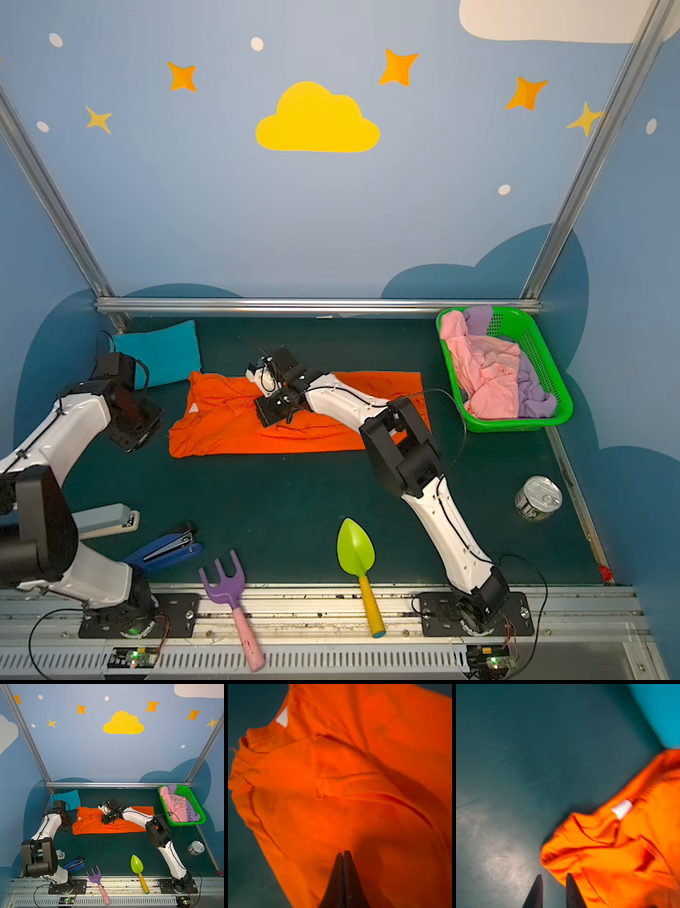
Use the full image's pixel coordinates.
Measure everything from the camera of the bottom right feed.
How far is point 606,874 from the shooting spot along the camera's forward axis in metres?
0.20

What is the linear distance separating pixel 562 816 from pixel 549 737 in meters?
0.10

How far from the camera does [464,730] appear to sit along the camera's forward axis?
0.12 m

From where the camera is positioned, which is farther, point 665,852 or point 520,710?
point 665,852

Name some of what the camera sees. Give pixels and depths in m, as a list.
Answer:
- orange t-shirt (629, 858): 0.206 m
- white neck label (622, 809): 0.193 m

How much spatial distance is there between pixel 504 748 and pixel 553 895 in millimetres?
211

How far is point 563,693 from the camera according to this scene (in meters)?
0.14

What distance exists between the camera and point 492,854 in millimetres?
151

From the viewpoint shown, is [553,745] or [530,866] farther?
[530,866]

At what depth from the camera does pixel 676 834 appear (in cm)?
24.1

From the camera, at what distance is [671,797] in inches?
7.98

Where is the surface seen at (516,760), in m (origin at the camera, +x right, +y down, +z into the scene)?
(-0.059, -0.037, 0.138)

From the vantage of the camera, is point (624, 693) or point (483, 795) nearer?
point (483, 795)

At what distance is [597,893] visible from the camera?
191 millimetres

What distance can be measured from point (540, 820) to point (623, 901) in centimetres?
18.4

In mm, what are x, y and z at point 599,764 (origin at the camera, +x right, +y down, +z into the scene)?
(41, -39, 173)

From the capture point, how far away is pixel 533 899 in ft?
0.21

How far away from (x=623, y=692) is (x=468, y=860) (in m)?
0.27
